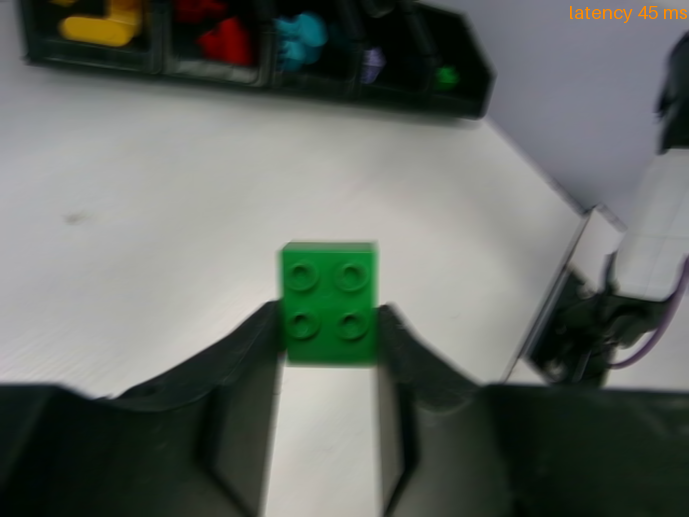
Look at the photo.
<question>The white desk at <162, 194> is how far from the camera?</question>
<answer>0.429 m, roughly.</answer>
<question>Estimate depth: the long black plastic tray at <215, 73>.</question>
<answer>I'd estimate 0.480 m.</answer>
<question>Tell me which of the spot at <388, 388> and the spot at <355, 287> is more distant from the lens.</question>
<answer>The spot at <355, 287> is farther.</answer>
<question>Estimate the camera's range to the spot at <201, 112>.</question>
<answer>I'd estimate 0.492 m.</answer>
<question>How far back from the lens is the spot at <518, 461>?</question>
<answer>Close to 0.033 m.</answer>
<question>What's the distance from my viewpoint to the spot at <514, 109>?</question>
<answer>Looks like 0.746 m.</answer>
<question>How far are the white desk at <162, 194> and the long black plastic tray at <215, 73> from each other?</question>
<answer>Around 0.161 m.</answer>
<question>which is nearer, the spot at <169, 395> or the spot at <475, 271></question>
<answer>The spot at <169, 395> is the nearer one.</answer>
